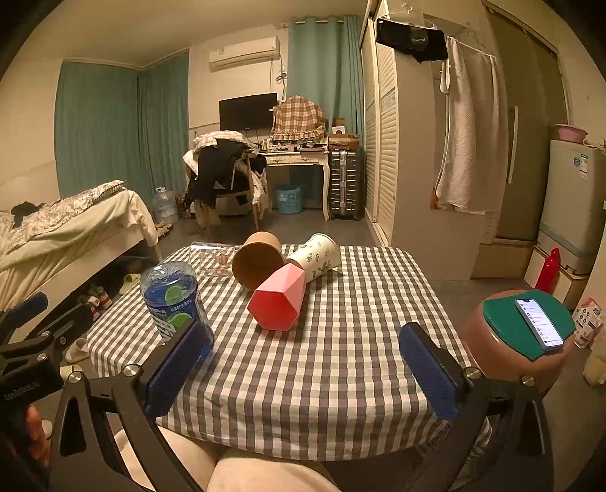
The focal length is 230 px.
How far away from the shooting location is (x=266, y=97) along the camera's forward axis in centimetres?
223.8

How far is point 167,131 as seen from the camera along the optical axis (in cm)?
263.9

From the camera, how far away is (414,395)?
0.189 m

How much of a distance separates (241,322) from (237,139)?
5.519 feet

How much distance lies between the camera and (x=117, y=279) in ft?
4.306

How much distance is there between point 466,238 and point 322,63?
237.8cm

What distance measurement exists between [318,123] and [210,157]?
4.471 feet

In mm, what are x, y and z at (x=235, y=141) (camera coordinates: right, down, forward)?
(-519, -863, 1592)

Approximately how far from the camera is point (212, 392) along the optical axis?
205 mm

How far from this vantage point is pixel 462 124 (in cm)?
83.0

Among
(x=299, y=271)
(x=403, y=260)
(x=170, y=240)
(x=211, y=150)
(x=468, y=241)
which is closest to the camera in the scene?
(x=299, y=271)

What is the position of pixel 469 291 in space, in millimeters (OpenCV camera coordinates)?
(1018, 231, 1149)

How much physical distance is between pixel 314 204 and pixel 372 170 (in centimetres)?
85.6

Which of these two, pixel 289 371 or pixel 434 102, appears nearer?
pixel 289 371

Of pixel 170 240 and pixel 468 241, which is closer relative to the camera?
pixel 468 241

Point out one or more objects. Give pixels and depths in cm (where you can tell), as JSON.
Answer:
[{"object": "brown paper cup", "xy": [258, 261], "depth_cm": 40.6}, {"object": "pink hexagonal cup", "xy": [278, 299], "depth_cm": 27.6}, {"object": "red bottle", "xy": [549, 269]}, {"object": "blue cup", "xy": [172, 299], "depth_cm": 21.7}, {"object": "clear plastic container", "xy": [212, 257]}, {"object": "white patterned cup", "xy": [316, 256], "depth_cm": 38.3}]

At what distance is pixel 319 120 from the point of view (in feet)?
7.401

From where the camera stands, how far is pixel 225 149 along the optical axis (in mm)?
1481
